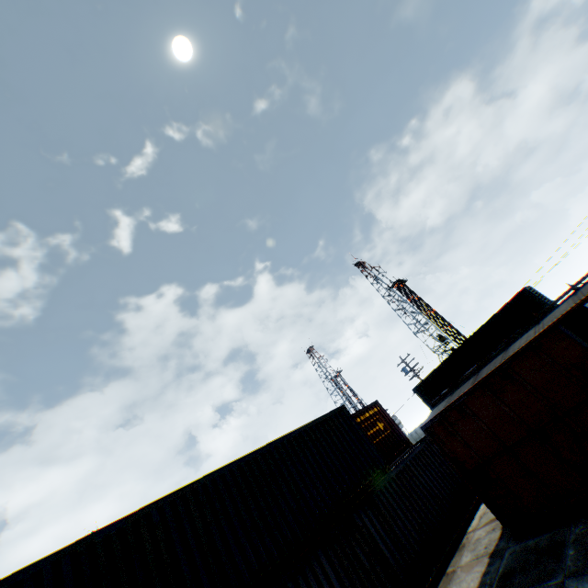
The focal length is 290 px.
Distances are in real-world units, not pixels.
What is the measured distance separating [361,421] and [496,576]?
359 inches

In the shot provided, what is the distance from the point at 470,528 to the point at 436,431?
488 centimetres

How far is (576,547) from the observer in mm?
6402

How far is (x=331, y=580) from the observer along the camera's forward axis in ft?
26.3

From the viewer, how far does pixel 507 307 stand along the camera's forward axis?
21188 millimetres

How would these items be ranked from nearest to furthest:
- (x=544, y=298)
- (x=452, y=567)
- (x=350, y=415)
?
(x=452, y=567) → (x=350, y=415) → (x=544, y=298)

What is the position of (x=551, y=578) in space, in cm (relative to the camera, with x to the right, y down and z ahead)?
(538, 594, 614)

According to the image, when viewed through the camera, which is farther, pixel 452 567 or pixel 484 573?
pixel 452 567

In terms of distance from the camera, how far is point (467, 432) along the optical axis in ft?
29.2

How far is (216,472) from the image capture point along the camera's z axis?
8.77m

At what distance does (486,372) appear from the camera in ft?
28.2

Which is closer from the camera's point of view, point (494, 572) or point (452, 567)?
point (494, 572)

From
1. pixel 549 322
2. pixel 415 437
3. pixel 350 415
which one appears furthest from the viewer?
pixel 415 437

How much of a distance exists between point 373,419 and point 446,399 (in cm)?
763

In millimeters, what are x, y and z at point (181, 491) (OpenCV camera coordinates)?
(-3074, 5383, 8031)

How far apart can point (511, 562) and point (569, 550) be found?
1.70 meters

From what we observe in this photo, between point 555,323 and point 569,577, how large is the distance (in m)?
5.20

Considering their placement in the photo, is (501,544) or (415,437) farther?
(415,437)

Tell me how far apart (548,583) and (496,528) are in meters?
4.11

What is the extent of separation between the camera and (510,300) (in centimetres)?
2102

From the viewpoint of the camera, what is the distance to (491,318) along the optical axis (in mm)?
21922

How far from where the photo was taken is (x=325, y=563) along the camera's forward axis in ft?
27.1

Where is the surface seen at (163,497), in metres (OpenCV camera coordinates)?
(-3.43, 5.37, 7.76)
